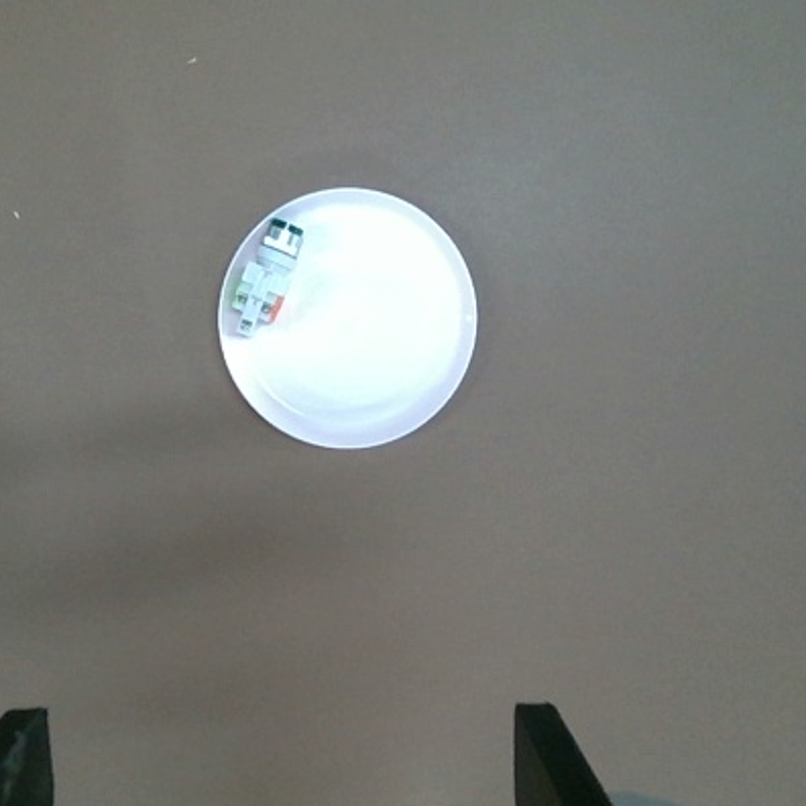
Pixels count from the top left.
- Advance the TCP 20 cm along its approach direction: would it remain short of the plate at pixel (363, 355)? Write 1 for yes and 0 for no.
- 1
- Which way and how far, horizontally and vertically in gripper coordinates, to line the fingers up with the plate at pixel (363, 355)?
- Go 0.036 m to the right and 0.069 m up.
